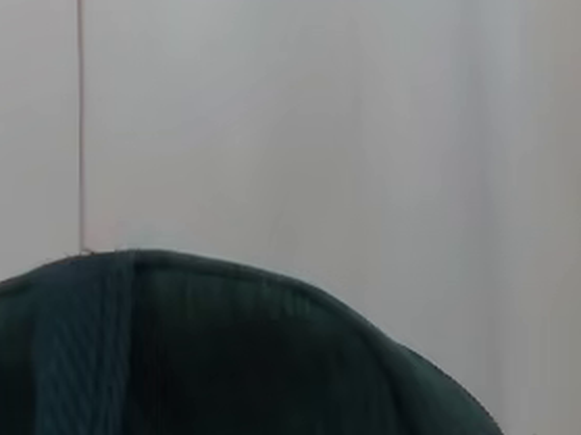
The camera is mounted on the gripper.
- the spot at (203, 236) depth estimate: 81 cm
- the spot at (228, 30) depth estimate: 85 cm
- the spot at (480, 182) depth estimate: 121 cm
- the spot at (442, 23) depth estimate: 116 cm
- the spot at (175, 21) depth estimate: 80 cm
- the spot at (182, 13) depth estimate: 81 cm
